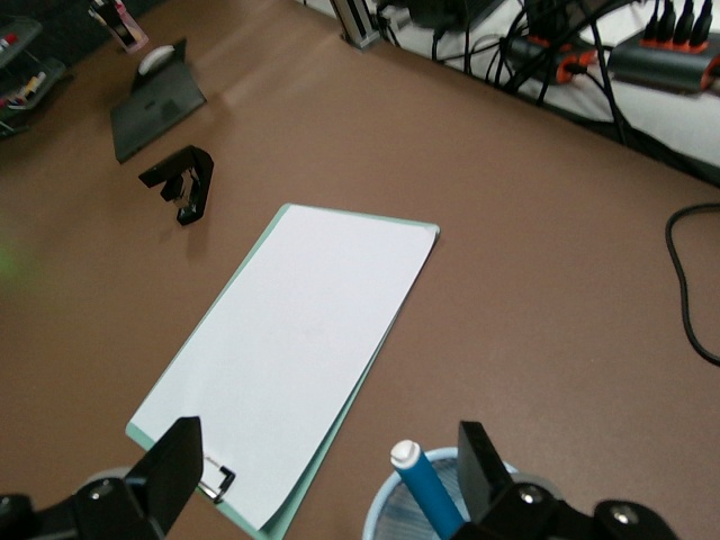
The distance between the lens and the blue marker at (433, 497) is 192 millimeters.
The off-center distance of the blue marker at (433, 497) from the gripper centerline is 43 millimeters to the right.
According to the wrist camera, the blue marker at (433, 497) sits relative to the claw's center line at 44 millimeters down.
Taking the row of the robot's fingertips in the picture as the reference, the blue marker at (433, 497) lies below it.
